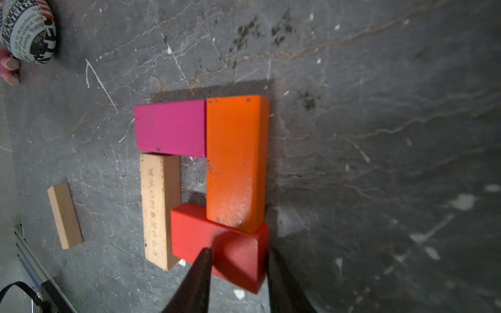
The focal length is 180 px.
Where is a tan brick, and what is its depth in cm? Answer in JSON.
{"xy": [160, 208], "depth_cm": 11.6}
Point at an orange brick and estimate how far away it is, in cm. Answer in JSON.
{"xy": [234, 162], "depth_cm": 8.4}
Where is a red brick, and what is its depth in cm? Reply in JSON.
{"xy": [189, 230], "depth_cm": 10.3}
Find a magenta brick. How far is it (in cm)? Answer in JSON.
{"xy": [170, 127], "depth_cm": 10.2}
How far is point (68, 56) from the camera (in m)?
0.186
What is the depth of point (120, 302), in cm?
19.2
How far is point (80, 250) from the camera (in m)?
0.232
